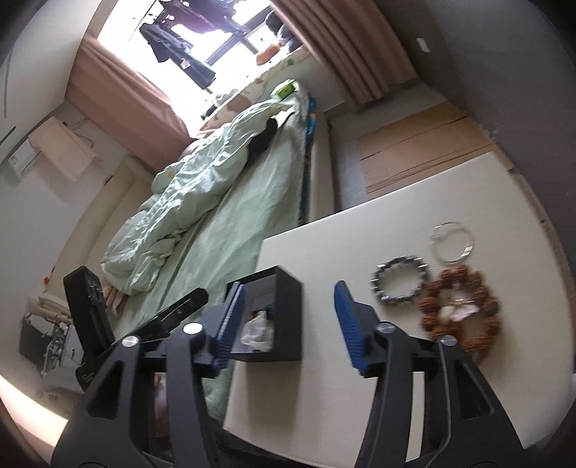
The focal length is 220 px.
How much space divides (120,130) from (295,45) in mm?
1863

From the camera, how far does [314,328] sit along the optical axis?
0.262 m

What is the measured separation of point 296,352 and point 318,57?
1568 mm

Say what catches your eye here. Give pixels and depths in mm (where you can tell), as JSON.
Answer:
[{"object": "grey bracelet", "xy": [399, 283]}, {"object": "box", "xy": [283, 316], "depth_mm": 253}]

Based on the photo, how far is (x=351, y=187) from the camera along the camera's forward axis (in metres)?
1.053

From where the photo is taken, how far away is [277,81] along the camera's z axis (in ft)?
4.595

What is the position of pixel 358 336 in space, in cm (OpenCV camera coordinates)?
(2.6, 4.0, 7.4)

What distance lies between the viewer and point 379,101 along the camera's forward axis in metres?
1.324

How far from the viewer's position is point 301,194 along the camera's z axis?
0.683 m

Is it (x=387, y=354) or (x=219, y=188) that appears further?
(x=219, y=188)

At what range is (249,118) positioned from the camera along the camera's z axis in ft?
2.528

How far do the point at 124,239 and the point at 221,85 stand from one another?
213.3 cm

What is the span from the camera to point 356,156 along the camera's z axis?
1.158 metres

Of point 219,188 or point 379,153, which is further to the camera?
point 379,153

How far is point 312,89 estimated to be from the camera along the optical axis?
1415 mm

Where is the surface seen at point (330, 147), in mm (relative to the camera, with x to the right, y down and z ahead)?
(280, -560, 1391)

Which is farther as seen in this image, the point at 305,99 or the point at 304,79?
the point at 304,79

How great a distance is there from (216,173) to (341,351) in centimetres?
72.3
